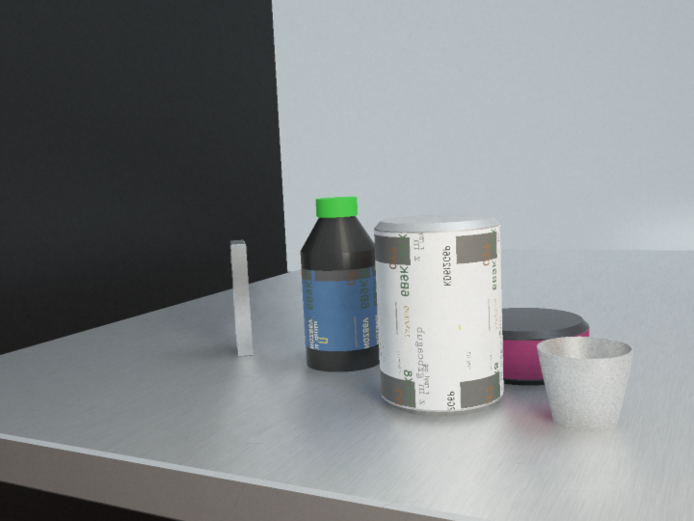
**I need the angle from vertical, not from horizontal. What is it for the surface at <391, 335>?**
0 degrees.

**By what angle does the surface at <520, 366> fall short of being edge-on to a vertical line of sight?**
0 degrees.

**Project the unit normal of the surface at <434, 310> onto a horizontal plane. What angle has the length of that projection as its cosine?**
0 degrees.

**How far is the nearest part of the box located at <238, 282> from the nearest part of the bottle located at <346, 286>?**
4.9 cm.

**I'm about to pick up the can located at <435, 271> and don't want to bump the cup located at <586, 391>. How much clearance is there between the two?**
2.6 cm.

